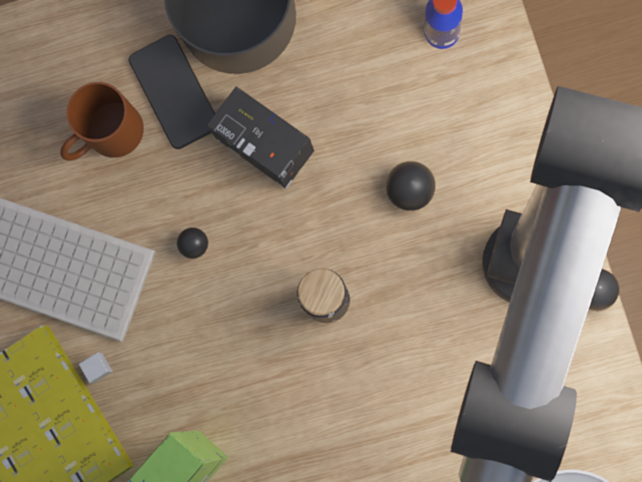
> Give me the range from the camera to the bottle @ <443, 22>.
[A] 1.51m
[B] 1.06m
A
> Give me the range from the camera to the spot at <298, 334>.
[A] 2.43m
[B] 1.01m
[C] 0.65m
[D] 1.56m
D
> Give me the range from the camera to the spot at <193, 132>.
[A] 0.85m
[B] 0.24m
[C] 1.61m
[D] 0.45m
C
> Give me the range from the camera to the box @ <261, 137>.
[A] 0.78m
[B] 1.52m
B
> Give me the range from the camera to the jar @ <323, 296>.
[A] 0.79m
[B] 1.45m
B
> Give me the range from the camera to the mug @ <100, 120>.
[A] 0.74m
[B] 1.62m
B
